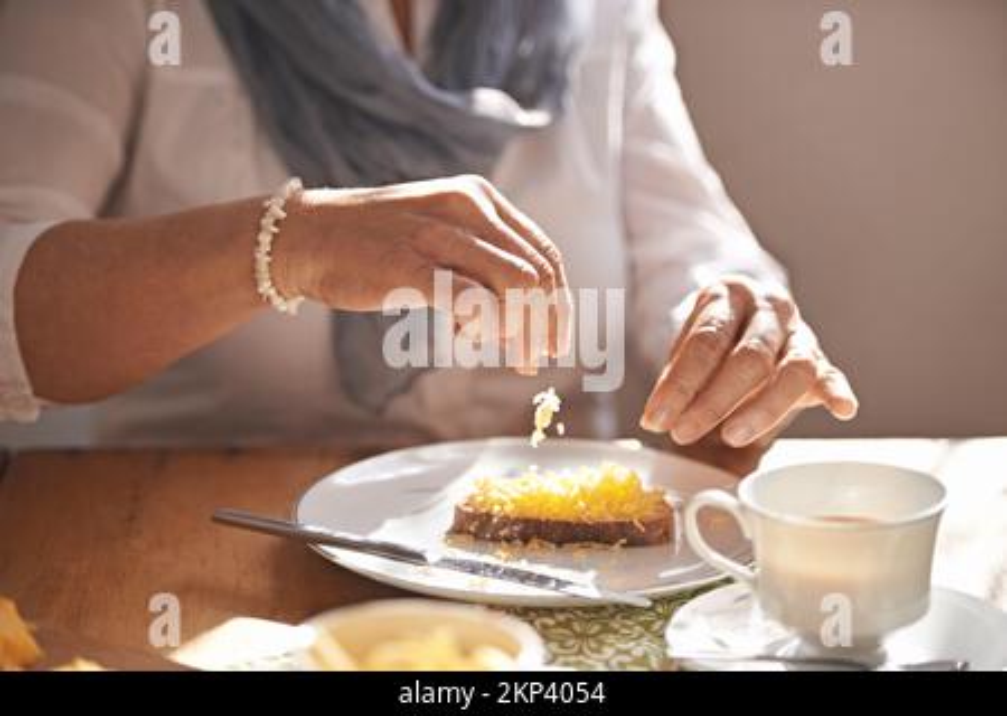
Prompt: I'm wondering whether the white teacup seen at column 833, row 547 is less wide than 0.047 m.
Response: no

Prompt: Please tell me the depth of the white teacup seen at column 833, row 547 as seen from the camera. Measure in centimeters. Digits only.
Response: 100.2

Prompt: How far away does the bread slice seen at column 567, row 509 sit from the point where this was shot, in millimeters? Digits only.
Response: 1194

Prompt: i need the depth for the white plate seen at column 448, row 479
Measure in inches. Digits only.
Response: 51.2

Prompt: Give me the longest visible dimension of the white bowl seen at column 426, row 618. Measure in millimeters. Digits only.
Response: 103

